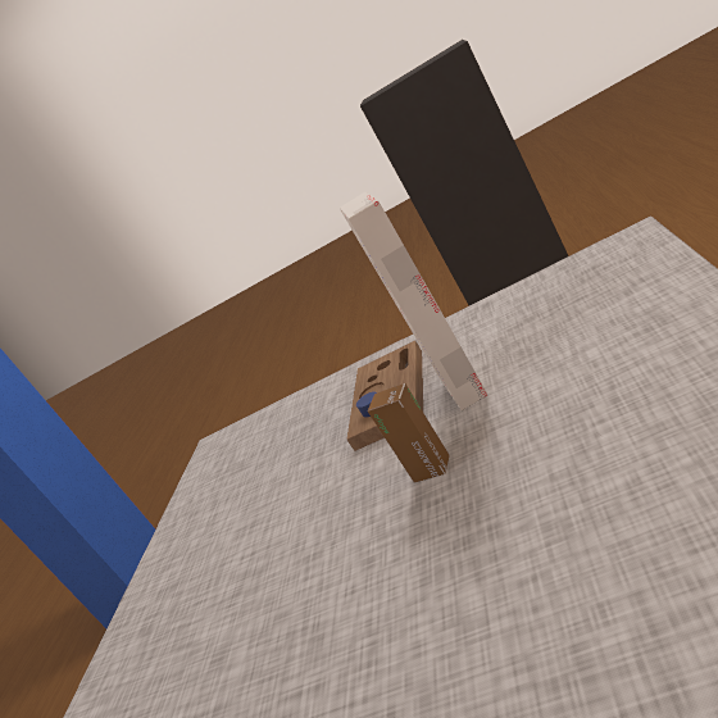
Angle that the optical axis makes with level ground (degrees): 20°
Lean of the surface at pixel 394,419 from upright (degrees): 0°
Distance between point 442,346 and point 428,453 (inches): 5 inches
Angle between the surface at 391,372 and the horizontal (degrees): 4°
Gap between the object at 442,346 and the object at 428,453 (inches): 3 inches
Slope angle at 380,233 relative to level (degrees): 90°
